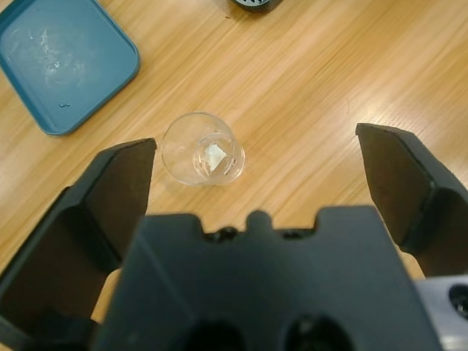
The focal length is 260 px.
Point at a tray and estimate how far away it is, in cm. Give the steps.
Location: (58, 48)
Edges: (16, 90), (105, 10)
Size in pixels = √((105 − 16)² + (90 − 10)²) = 120 px
True size ≈ 17.1 cm
Depth = focal length × true size / size in pixels = 260 × 17.1 / 120 = 37.0 cm
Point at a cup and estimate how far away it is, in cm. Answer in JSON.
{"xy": [204, 148], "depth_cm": 33.1}
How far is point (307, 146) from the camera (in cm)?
31.7
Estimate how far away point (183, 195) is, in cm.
32.8
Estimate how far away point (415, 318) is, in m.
0.039
